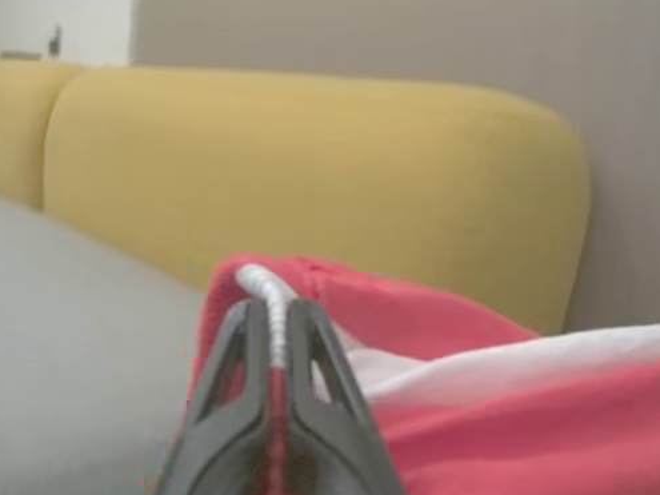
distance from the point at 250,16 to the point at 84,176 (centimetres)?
49.8 cm
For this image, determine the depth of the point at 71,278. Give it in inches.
33.4 in
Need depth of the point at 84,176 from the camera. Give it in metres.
1.315 m
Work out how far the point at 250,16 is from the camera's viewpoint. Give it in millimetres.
1425 mm
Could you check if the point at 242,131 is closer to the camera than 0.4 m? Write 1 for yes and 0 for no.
0
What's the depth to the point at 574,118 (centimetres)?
94.6 cm
